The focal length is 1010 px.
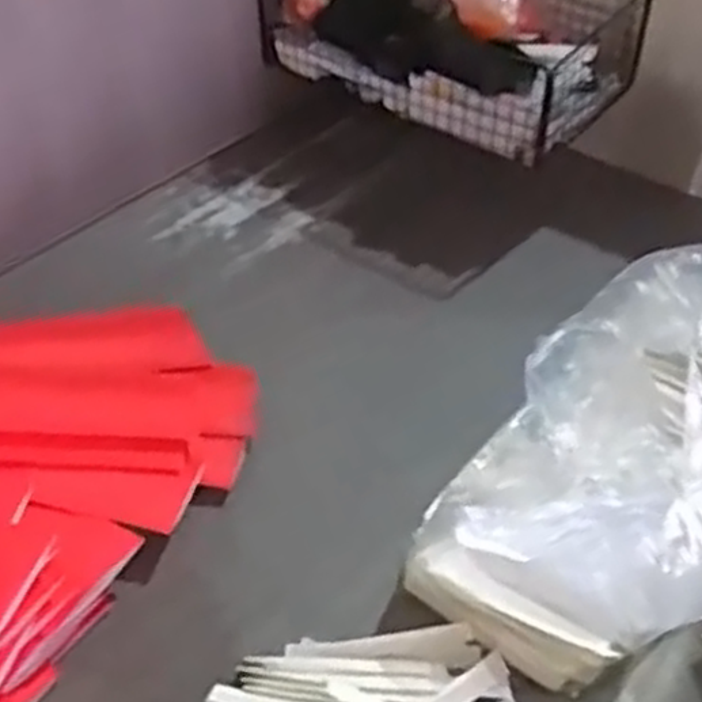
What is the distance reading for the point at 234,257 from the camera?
77.5cm

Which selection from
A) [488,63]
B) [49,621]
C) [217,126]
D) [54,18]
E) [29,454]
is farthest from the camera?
[217,126]

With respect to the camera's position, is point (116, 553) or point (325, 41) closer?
point (116, 553)

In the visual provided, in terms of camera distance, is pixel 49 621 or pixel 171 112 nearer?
pixel 49 621

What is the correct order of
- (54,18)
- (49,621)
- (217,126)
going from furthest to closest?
1. (217,126)
2. (54,18)
3. (49,621)

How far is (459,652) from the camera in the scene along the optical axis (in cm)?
51.0

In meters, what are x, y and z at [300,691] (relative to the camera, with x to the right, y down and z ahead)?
(-0.024, 0.164, 0.480)

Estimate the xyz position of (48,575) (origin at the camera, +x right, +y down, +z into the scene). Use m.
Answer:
(-0.145, 0.108, 0.474)

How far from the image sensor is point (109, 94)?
0.75 m

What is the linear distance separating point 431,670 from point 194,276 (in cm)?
36.8

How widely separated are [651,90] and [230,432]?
0.49m

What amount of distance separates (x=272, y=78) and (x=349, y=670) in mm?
567

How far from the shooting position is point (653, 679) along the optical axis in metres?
0.52

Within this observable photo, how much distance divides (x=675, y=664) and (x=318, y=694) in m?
0.19

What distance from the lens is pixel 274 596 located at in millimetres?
539

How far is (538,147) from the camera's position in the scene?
755 millimetres

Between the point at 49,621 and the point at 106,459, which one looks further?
the point at 106,459

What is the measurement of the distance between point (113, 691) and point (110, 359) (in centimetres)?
23.3

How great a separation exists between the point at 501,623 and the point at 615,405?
12.4cm

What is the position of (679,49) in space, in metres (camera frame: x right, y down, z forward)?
(0.261, -0.239, 0.843)

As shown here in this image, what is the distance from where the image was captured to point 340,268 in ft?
2.50

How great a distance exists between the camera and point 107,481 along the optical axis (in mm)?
561

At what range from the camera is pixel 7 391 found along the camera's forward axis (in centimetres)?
59.2
